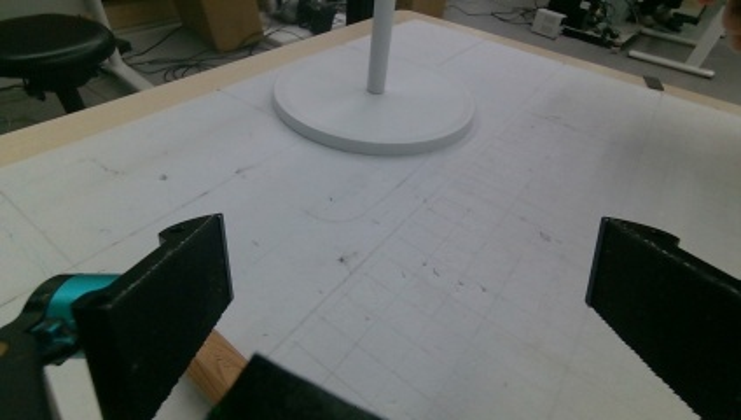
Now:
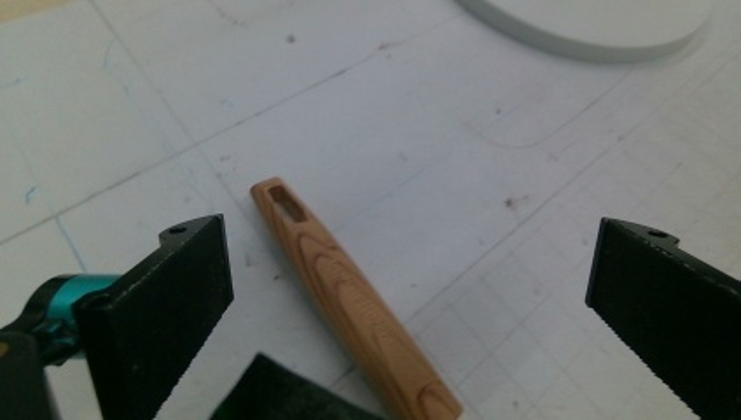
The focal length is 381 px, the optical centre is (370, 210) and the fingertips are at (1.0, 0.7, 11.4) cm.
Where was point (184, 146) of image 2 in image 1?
[63, 269]
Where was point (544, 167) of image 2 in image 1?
[368, 230]
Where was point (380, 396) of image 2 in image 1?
out of view
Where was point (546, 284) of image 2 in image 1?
[374, 311]
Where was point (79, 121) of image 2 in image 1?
out of view
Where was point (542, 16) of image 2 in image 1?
[358, 132]
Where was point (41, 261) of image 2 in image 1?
out of view
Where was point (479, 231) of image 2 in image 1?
[318, 284]
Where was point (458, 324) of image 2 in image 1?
[304, 356]
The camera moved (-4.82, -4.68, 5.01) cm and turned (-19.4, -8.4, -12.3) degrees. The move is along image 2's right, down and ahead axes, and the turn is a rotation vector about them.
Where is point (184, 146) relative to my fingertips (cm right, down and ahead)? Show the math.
In image 1: (63, 269)
Lens distortion: small
Without the rotation = (63, 269) rotated by (19.4, 8.4, 12.3) degrees = (146, 83)
Disparity in y = 83 - 146 = -63 px
Pixels from centre = 83 - 210 = -127 px
Depth = (focal length * move down - pixels from centre * move ahead) / disparity = (381 * (-4.68) - (-127) * 5.01) / (-63) = (-1783.08 - (-636.27)) / (-63) = -1146.81 / (-63) = 18.2 cm
Right of the camera = (x - centre x) * depth / focal length = (184 - 370) * 18.2 / 381 = -8.9 cm
Down from the camera = (y - centre y) * depth / focal length = (146 - 210) * 18.2 / 381 = -3.1 cm
Offset = (right, down, depth) - fingertips = (-8.9, -3.1, 18.2) - (1.0, 0.7, 11.4) = (-9.9, -3.8, 6.8) cm
Would the fingertips close on that exact spot? no
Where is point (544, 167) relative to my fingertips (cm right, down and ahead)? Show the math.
In image 1: (368, 230)
Lens distortion: small
Without the rotation = (368, 230) rotated by (19.4, 8.4, 12.3) degrees = (435, 104)
Disparity in x = 435 - 544 = -109 px
Pixels from centre = 435 - 370 = 65 px
Depth = (focal length * move right - pixels from centre * move ahead) / disparity = (381 * (-4.82) - 65 * 5.01) / (-109) = (-1836.42 - 325.65) / (-109) = -2162.07 / (-109) = 19.8 cm
Right of the camera = (x - centre x) * depth / focal length = (544 - 370) * 19.8 / 381 = 9.0 cm
Down from the camera = (y - centre y) * depth / focal length = (167 - 210) * 19.8 / 381 = -2.2 cm
Offset = (right, down, depth) - fingertips = (9.0, -2.2, 19.8) - (1.0, 0.7, 11.4) = (8.0, -2.9, 8.4) cm
Would the fingertips close on that exact spot? no
